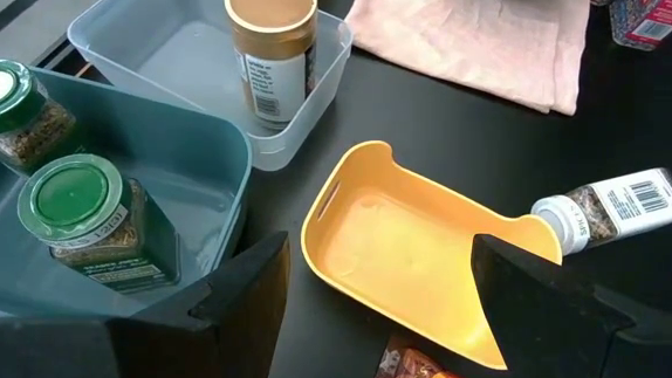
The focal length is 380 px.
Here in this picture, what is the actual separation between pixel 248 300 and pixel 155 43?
1.158 ft

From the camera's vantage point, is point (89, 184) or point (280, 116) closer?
point (89, 184)

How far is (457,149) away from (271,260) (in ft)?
0.926

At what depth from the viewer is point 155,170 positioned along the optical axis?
301 millimetres

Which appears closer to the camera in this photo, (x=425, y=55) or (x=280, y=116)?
(x=280, y=116)

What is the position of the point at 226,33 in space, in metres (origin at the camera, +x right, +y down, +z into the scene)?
(-0.107, -0.152, 0.369)

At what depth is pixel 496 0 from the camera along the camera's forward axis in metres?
0.413

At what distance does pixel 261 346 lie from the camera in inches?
3.25

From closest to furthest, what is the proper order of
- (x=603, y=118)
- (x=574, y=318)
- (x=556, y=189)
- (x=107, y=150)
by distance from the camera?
(x=574, y=318)
(x=107, y=150)
(x=556, y=189)
(x=603, y=118)

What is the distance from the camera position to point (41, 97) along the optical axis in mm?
211

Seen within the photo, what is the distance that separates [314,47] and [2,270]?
0.872 ft

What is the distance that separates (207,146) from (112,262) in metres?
0.096

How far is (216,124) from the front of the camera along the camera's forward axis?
0.245m

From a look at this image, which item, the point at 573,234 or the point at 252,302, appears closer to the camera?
the point at 252,302

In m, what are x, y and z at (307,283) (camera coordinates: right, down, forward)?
(-0.021, 0.070, 0.280)

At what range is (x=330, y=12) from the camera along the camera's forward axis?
0.392 m

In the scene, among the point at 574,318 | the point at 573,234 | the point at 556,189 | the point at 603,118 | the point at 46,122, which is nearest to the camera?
the point at 574,318

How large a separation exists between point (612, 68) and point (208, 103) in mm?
408

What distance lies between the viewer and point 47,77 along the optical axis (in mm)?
247

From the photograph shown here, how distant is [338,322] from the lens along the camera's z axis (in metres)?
0.271

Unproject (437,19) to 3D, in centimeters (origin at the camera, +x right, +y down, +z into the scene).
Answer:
(10.6, -17.7, 39.3)

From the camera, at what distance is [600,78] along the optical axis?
38.2 cm
